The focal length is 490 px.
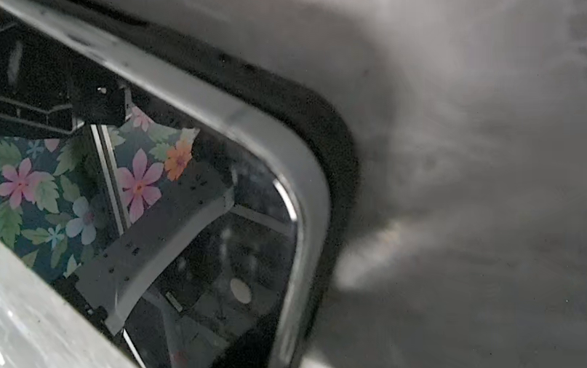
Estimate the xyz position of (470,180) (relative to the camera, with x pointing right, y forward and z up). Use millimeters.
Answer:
(25, 74, 1)

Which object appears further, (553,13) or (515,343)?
(515,343)

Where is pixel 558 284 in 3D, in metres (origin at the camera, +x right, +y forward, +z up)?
(0.037, 0.076, -0.013)

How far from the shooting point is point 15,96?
0.326 feet

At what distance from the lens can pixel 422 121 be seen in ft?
0.240

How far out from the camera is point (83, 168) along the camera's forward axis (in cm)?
10.0

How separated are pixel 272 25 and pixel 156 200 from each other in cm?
4.0

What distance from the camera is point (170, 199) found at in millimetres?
92

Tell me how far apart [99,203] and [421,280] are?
0.212 ft

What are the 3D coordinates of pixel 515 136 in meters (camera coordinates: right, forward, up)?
(0.029, 0.069, 0.006)

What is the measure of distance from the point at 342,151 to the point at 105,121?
0.047 meters

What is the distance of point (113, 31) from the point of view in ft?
0.264

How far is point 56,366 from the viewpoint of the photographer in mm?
171

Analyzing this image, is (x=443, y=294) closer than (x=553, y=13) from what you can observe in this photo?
No

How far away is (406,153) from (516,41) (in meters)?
0.021

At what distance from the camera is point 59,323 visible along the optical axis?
157 mm

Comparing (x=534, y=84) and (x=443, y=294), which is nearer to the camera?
(x=534, y=84)

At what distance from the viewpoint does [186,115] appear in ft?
0.233

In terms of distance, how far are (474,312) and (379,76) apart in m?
0.039

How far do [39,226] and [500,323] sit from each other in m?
0.098

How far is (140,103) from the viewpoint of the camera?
85mm
